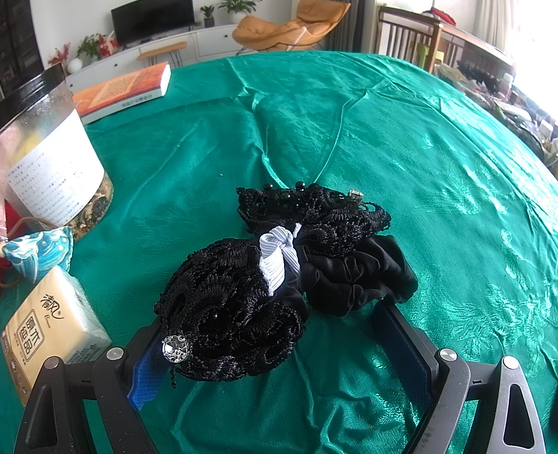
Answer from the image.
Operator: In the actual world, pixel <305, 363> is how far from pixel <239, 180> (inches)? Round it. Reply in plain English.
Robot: The direct distance between pixel <305, 363> and pixel <239, 180> works out to 5 in.
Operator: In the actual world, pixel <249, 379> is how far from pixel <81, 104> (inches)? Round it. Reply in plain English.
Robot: The direct distance between pixel <249, 379> and pixel <81, 104> works out to 18 in.
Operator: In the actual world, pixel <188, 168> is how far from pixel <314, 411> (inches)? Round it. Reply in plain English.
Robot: The direct distance between pixel <188, 168> and pixel <314, 411> works out to 7 in.
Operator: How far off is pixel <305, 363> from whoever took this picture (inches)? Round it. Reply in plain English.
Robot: Pixel <305, 363> lies at roughly 4 in from the camera.
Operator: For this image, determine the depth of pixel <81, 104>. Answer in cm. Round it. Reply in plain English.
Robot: The camera sees pixel <81, 104> at a depth of 28 cm.
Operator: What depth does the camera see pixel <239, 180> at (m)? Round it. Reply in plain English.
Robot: Pixel <239, 180> lies at roughly 0.16 m from the camera.
